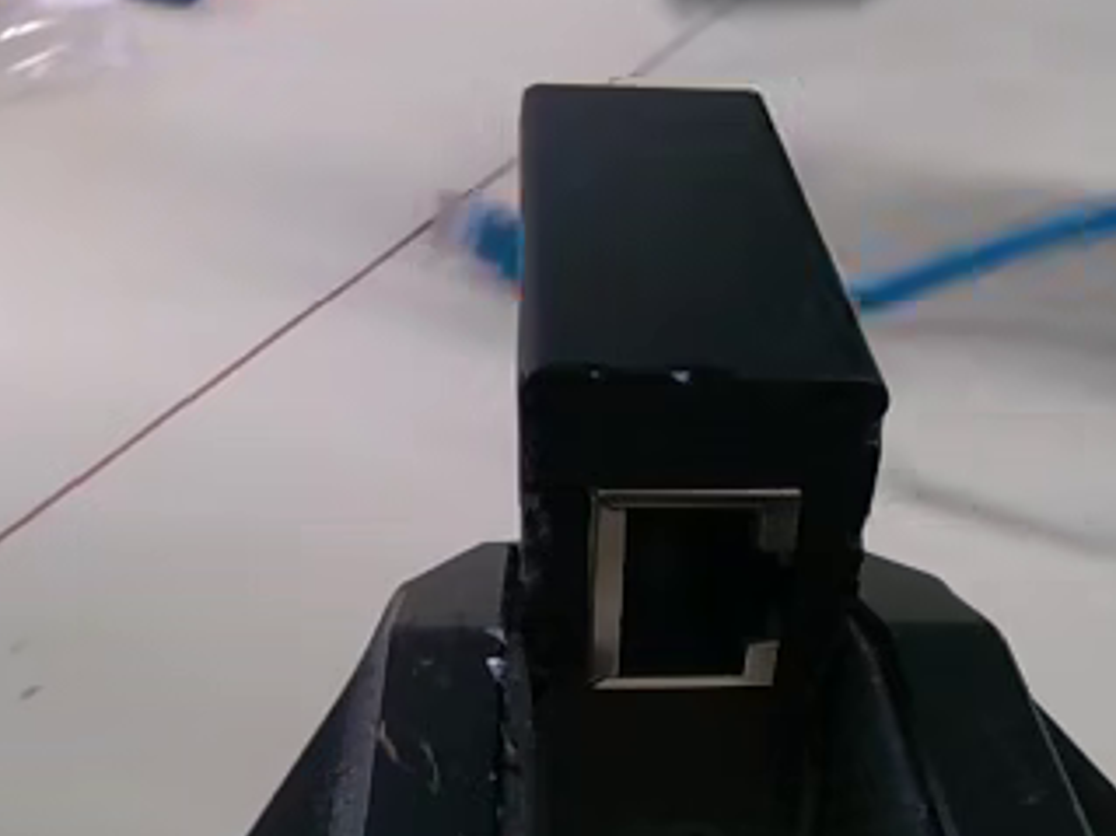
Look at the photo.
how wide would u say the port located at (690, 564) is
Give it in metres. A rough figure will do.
0.01m
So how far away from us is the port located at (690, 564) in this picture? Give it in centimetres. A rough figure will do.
8cm
